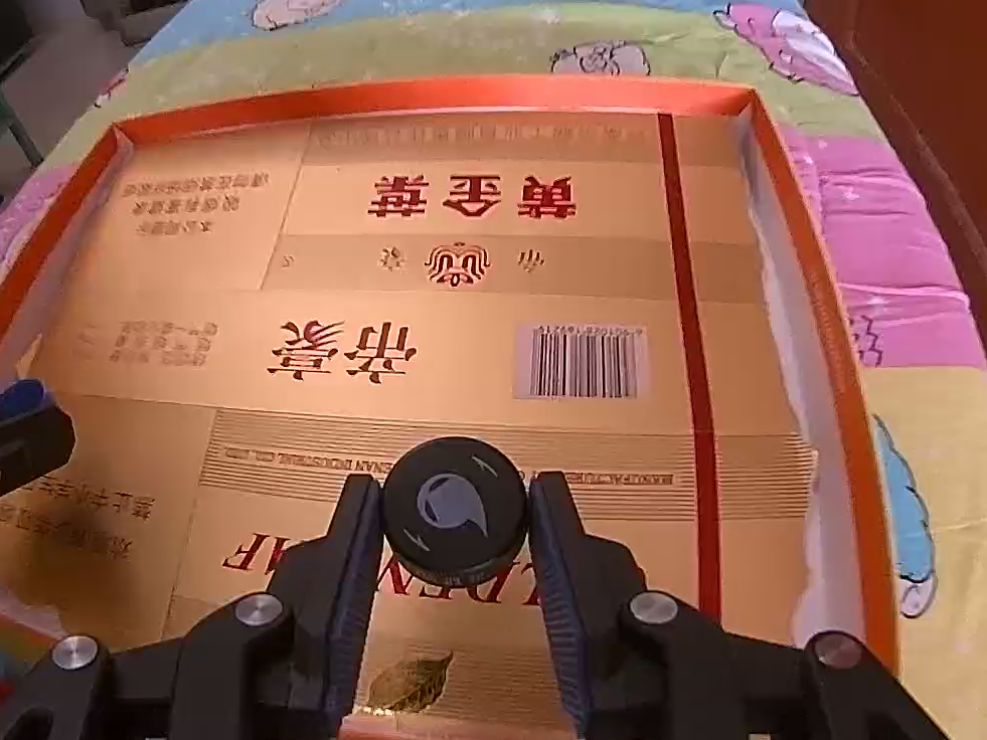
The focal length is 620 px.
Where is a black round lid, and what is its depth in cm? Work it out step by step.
Location: (451, 499)
Edges: (454, 437), (454, 586)
Span in pixels = 586 - 437 = 149 px
True span ≈ 3.0 cm
Depth = focal length * true span / span in pixels = 620 * 3.0 / 149 = 12.5 cm
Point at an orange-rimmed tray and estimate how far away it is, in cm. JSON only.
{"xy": [255, 299], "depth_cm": 21.2}
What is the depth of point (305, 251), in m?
0.221
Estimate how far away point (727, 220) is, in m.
0.207
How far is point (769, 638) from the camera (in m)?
0.129
